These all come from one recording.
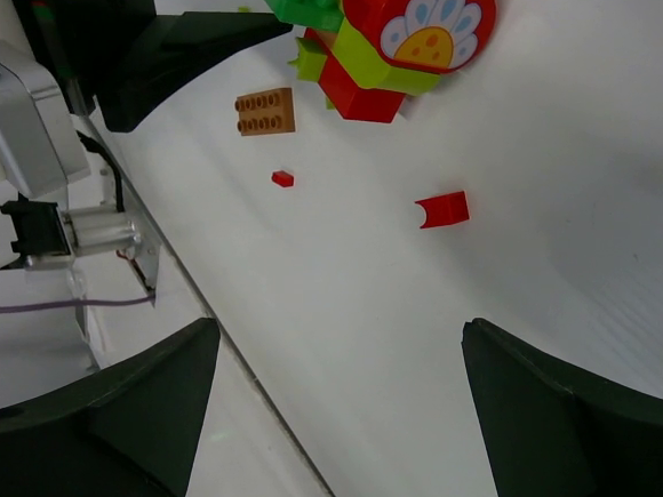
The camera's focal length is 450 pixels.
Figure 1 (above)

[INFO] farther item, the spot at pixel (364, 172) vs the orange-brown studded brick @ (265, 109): orange-brown studded brick @ (265, 109)
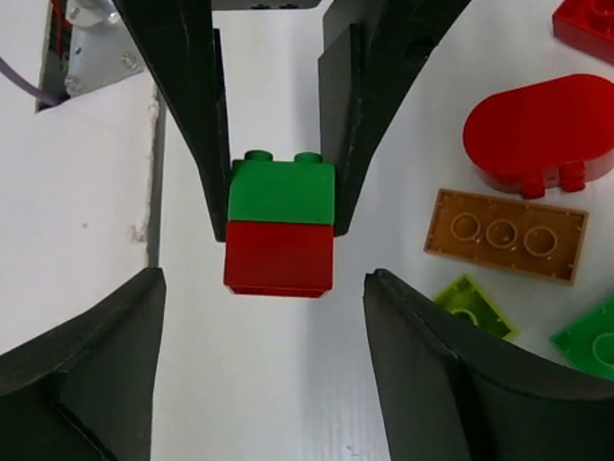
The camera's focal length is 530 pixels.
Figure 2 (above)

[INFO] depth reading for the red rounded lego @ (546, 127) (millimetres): 223
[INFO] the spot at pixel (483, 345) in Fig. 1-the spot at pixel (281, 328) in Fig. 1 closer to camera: spot at pixel (483, 345) in Fig. 1
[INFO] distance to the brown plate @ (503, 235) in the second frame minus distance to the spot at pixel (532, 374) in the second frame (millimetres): 164
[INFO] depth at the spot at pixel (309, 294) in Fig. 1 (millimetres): 369
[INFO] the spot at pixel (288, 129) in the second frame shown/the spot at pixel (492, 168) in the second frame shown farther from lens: spot at pixel (288, 129) in the second frame shown
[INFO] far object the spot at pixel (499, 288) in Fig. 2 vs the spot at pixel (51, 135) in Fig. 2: spot at pixel (51, 135) in Fig. 2
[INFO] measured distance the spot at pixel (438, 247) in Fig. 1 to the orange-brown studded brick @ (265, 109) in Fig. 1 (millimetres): 177
